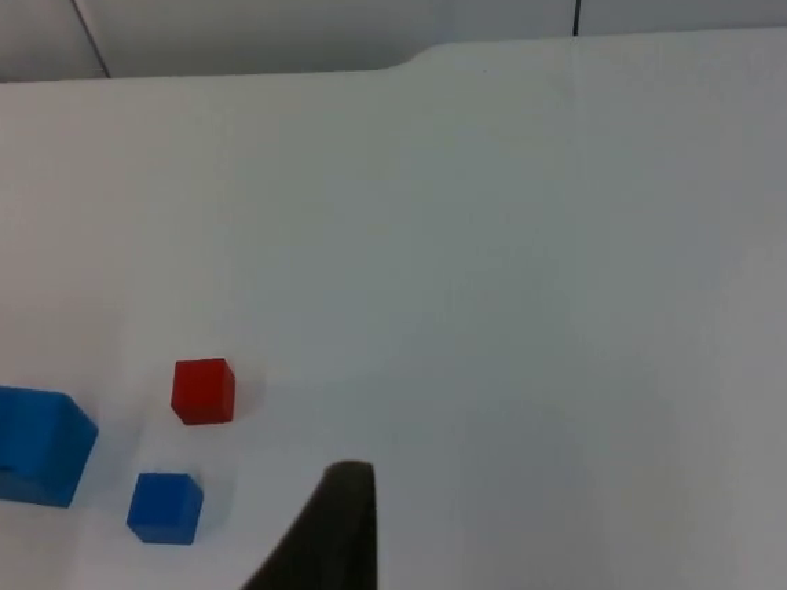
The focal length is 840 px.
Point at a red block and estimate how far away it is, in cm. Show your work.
Pixel: (201, 399)
Endpoints: (202, 359), (202, 422)
Apparent span = 422 − 359 = 63 px
Actual span ≈ 3.8 cm
Depth = focal length × actual span ÷ apparent span = 840 × 3.8 ÷ 63 = 50.7 cm
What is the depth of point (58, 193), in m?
0.62
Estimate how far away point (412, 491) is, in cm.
47.4
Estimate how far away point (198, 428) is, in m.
0.51
